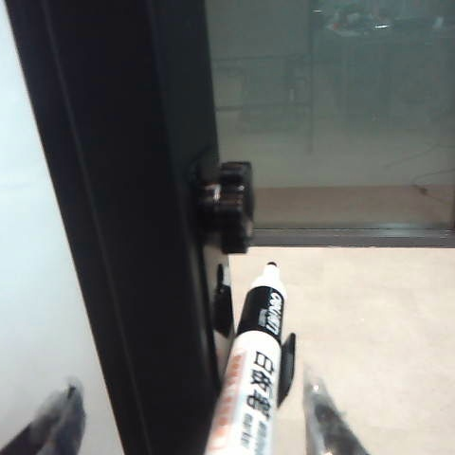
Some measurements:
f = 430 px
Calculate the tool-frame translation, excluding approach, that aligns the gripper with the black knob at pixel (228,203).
Shift 0.8cm right and 3.6cm up.

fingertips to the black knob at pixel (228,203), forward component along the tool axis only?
2.3cm more.

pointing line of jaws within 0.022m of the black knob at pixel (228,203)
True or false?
False.

